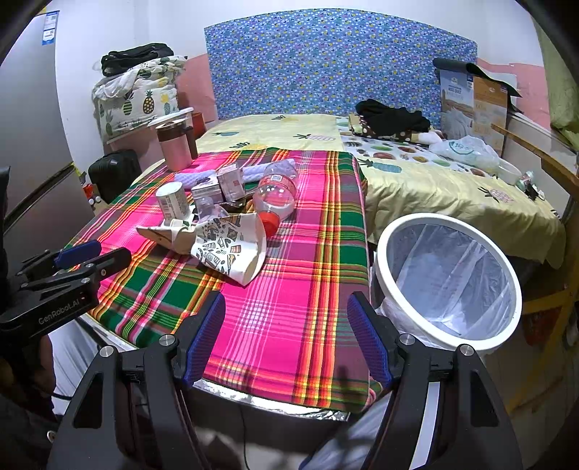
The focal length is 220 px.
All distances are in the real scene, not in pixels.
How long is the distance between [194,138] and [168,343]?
546mm

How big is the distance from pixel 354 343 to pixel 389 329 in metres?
0.11

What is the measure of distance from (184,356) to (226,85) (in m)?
1.72

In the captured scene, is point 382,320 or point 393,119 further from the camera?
point 393,119

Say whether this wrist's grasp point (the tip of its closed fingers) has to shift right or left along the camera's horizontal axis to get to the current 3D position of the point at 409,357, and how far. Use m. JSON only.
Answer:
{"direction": "right", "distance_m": 0.045}

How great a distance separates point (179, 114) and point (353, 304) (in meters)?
1.34

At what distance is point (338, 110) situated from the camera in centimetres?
126.2

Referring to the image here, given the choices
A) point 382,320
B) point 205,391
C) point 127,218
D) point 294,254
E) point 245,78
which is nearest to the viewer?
point 382,320

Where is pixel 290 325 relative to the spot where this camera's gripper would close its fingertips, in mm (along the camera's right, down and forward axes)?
(5, 43, 67)

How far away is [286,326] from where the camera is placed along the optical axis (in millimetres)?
195

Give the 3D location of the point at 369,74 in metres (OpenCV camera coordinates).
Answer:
(0.542, -1.045, 1.043)

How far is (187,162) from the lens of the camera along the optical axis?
54.4 cm

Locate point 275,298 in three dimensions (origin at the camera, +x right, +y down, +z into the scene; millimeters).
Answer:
(-8, 60, 220)

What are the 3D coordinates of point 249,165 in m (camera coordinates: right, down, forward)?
(-0.080, -0.179, 0.509)

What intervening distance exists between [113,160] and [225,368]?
117.1cm

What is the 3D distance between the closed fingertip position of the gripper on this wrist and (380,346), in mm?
67

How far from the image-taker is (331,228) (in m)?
0.30

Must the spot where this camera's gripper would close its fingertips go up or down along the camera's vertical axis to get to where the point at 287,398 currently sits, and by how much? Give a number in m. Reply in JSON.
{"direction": "down", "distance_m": 0.087}

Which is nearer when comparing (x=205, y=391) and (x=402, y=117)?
(x=205, y=391)

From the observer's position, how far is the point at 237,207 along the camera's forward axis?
1.133 ft

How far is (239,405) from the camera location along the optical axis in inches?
5.62

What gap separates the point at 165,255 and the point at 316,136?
94.5 centimetres

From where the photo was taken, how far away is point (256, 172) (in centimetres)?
42.0

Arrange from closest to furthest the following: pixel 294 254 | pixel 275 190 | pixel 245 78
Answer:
pixel 294 254
pixel 275 190
pixel 245 78

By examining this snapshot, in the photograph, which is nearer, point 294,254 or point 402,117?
point 294,254

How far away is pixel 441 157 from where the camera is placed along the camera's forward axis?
0.78m

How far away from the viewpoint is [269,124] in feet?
3.96
